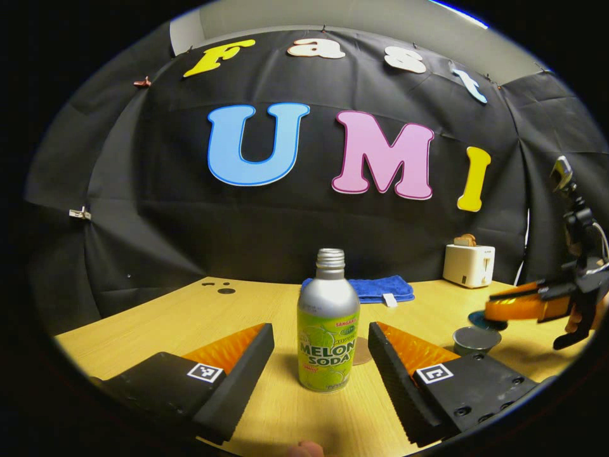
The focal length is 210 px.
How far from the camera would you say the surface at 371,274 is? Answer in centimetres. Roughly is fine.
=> 68 cm.
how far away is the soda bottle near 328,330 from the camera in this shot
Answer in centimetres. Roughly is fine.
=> 17 cm.
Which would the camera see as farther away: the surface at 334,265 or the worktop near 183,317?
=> The worktop near 183,317.
